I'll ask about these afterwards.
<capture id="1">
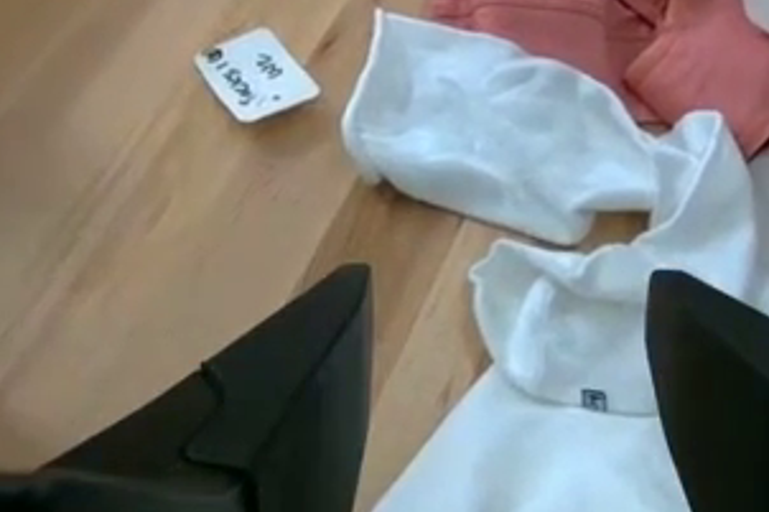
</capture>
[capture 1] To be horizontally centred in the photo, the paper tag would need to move right.
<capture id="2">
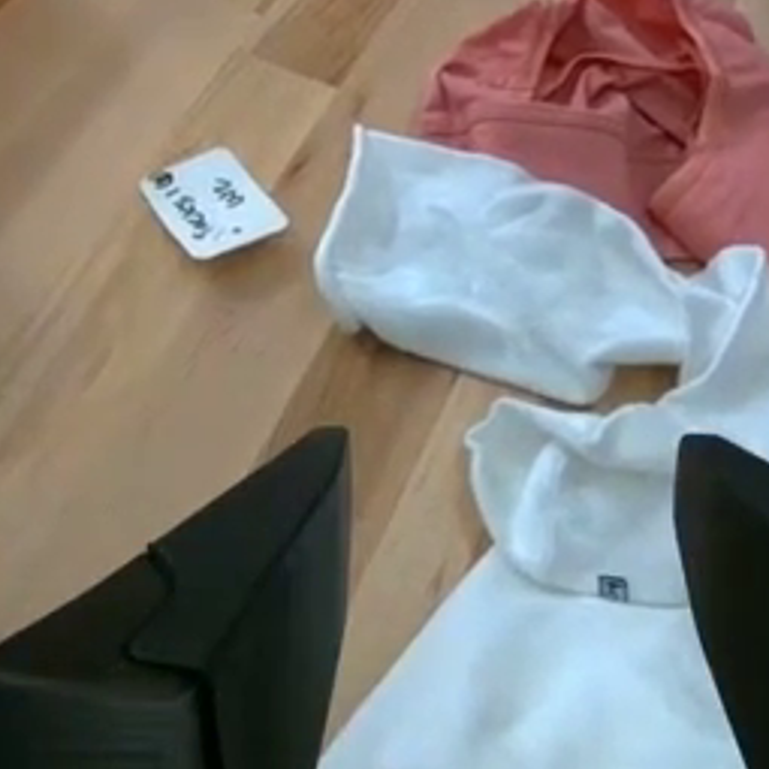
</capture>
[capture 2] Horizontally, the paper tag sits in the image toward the left.
